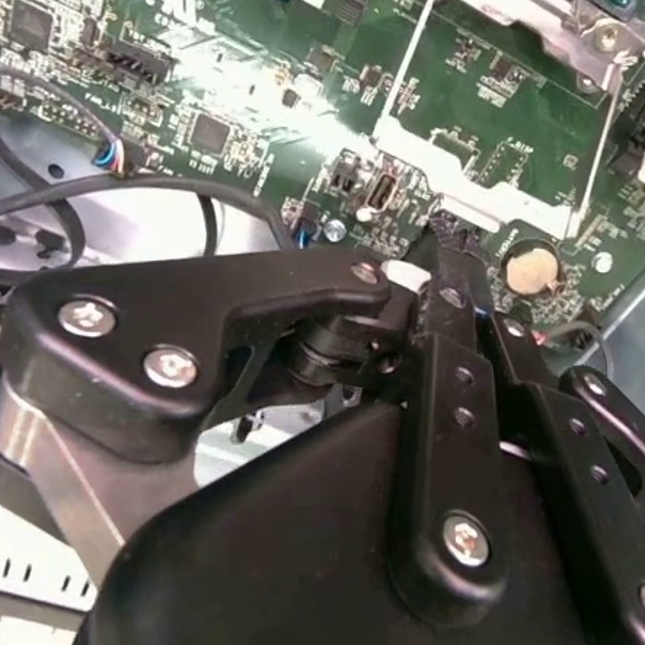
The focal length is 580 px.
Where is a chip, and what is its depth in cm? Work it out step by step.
Location: (28, 25)
Opposite edges: (9, 21), (51, 30)
Size in the image = √((51 − 9)² + (30 − 21)²) = 43 px
True size ≈ 1.3 cm
Depth = focal length × true size ÷ size in the image = 580 × 1.3 ÷ 43 = 17.5 cm
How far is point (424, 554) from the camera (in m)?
0.059
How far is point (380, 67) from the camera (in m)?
0.179
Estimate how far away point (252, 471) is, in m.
0.067
